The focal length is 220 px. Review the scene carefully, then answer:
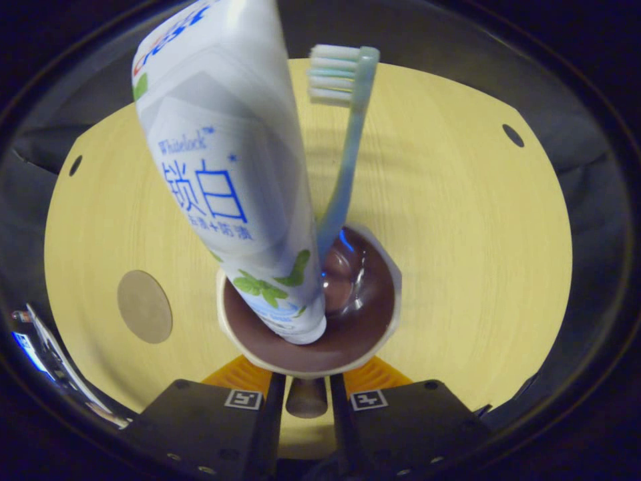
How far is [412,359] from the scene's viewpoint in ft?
0.592

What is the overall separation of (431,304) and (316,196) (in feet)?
0.534

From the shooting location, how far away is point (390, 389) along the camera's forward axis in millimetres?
65

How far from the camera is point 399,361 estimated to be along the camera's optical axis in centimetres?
18.0

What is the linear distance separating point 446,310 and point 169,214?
12.28 inches

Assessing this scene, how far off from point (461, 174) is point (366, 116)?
133mm

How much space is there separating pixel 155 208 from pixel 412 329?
0.309m

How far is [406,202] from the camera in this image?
0.202m

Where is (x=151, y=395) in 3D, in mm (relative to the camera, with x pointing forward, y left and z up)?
(150, 227, -235)

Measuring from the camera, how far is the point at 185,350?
0.170 meters

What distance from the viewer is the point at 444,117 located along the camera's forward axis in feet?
0.740

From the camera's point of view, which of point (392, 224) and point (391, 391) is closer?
point (391, 391)

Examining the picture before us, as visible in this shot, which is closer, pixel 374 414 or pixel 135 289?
pixel 374 414

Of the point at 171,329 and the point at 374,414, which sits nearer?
the point at 374,414

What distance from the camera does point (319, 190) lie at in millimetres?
203

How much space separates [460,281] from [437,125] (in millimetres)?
220

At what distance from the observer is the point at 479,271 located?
0.196 meters

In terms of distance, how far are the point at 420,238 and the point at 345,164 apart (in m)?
0.108

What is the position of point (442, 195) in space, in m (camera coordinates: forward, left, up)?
(0.206, -0.130, 0.057)

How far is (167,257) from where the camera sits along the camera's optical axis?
18.5 cm

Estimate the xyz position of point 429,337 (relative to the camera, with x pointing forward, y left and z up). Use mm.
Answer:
(184, -115, -108)
